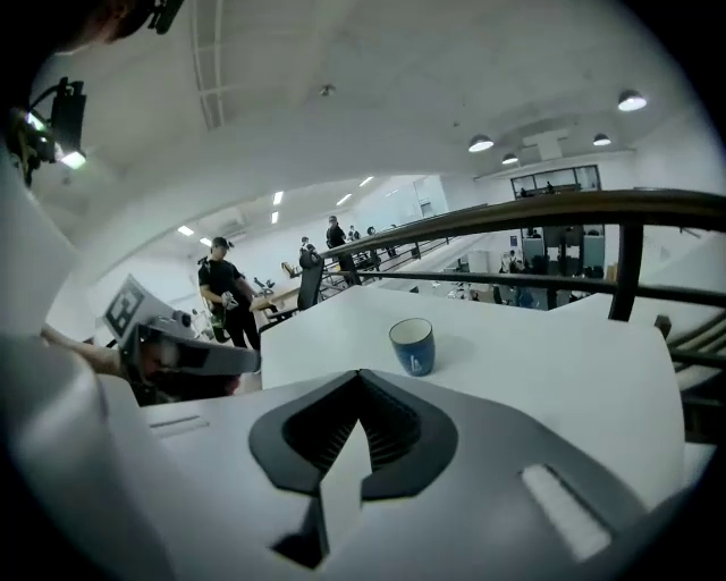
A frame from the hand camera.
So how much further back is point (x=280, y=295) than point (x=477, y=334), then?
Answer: 1383 mm, approximately.
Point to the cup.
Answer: (x=413, y=344)
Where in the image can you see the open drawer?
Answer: I can't tell, because I don't see any open drawer.
